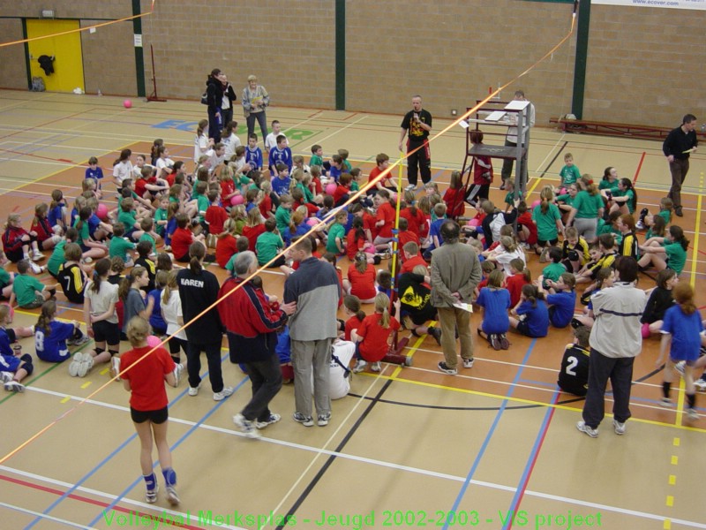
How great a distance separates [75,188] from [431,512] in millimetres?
11427

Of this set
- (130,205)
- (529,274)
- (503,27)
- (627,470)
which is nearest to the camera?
(627,470)

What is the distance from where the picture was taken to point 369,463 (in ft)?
23.3

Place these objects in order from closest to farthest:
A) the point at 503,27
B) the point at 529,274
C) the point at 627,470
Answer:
the point at 627,470
the point at 529,274
the point at 503,27

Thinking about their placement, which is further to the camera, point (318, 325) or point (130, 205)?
point (130, 205)

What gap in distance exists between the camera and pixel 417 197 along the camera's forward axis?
14.7 metres

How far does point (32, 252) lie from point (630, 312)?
886cm

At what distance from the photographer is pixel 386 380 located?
28.0ft

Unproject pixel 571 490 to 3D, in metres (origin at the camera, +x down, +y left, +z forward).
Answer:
(1.94, -1.88, 6.73)

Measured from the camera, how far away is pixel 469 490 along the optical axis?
6742mm

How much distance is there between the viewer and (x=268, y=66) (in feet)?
74.2

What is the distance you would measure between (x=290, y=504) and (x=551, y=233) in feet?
22.3

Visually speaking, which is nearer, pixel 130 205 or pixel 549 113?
pixel 130 205

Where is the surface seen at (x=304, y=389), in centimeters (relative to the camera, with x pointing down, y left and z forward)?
(118, 47, 746)

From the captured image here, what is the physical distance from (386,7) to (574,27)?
5001 mm

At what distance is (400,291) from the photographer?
9414 millimetres

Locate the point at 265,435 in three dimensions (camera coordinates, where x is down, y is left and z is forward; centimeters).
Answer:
(163, 84, 752)

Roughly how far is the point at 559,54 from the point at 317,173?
918 centimetres

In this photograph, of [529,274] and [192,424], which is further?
[529,274]

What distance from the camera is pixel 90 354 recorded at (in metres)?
8.91

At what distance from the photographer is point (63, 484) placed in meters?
6.87

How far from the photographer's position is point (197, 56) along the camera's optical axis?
76.2ft

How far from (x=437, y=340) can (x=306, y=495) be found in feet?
10.5
